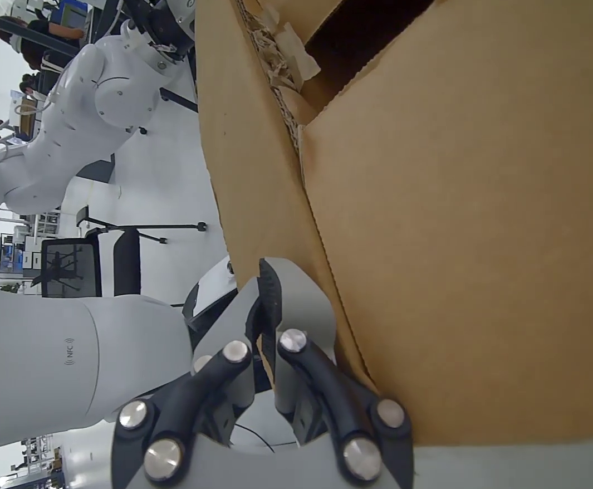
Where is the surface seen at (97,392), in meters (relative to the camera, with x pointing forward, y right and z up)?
(0.347, -0.291, -0.217)

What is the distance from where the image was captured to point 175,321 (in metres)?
0.506

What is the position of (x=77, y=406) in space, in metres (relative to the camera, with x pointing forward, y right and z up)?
(0.327, -0.308, -0.228)

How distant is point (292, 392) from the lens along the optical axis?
3.22 inches

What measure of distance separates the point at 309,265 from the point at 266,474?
7.6 cm

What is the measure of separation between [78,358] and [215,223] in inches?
45.19

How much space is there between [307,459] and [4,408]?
435mm

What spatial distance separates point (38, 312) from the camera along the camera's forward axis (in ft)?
1.096

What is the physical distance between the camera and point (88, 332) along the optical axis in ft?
1.204

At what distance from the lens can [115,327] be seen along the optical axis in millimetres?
403

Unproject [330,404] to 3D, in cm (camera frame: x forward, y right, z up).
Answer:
(6.6, 0.8, -4.1)

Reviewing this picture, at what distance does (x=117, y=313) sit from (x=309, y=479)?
1.597 feet

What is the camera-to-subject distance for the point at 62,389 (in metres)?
0.314

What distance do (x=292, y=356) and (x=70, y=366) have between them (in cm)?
42.3

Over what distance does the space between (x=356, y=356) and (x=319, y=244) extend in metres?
0.047

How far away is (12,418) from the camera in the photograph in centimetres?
26.7

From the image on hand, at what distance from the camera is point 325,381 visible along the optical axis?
7.1 cm

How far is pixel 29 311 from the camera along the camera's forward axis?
0.326 meters
